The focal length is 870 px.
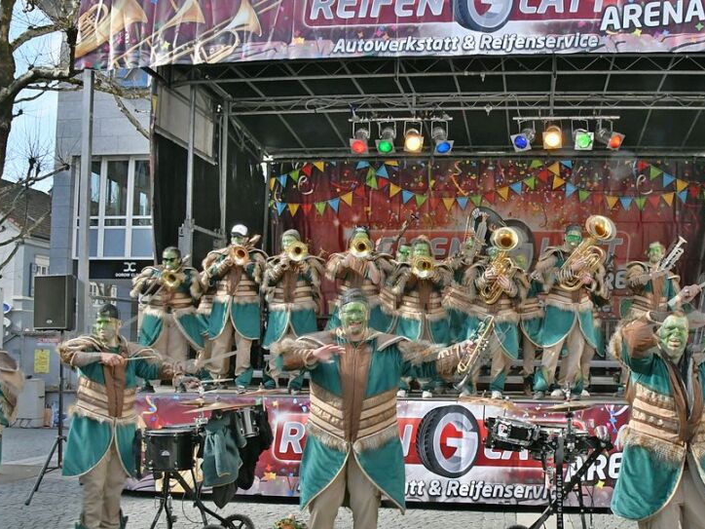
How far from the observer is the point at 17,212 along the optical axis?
33323 mm

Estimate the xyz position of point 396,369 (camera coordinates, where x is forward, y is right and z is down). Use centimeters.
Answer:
(533, 27, 64)

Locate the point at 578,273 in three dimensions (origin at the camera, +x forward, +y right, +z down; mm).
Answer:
(9151, 2385, 93)

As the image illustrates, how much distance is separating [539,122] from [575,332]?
456 centimetres

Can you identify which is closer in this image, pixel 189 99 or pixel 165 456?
pixel 165 456

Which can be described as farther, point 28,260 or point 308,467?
point 28,260

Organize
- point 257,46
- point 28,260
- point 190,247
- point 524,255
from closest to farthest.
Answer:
point 257,46
point 190,247
point 524,255
point 28,260

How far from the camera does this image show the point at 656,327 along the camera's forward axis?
192 inches

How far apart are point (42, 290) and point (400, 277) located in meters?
3.83

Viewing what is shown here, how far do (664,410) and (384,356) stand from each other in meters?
1.65

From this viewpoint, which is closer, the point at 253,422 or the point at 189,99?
the point at 253,422

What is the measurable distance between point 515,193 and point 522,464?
21.0ft

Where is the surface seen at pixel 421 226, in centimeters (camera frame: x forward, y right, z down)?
(1354, 106, -59)

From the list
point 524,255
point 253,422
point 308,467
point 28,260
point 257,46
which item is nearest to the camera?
point 308,467

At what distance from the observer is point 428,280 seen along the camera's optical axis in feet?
31.9

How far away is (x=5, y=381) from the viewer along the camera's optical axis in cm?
631

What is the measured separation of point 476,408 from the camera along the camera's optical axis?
7.86m

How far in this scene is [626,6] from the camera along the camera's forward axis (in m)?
8.60

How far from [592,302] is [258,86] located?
17.9 ft

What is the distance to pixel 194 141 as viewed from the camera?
11342 millimetres

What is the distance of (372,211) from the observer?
45.0 ft

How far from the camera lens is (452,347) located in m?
5.09

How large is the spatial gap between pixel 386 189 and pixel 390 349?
28.0 ft
